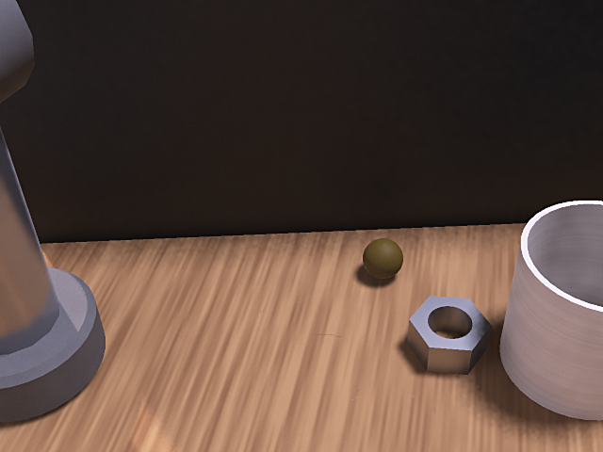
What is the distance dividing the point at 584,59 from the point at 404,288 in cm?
16.8

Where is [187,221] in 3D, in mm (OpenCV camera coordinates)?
(-75, -3, 507)

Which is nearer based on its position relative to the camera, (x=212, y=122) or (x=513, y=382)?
(x=513, y=382)

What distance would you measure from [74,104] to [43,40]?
0.136 ft

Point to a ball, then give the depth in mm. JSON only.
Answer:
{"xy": [382, 258], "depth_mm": 463}

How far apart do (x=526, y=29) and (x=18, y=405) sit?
0.336 metres

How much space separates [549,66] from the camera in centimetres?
44.0

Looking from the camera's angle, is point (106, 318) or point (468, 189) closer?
point (106, 318)

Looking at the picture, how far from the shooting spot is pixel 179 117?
0.455m

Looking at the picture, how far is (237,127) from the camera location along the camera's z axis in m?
0.461

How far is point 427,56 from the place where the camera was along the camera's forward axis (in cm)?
43.4

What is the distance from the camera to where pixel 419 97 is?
0.451 meters

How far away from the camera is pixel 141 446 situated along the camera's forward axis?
392 millimetres

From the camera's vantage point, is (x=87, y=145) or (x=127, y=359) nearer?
(x=127, y=359)

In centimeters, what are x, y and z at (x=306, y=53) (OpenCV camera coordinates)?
(0.3, -9.7, 43.1)

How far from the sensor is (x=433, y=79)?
1.456ft

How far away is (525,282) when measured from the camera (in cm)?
37.8

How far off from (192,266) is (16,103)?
14.4cm
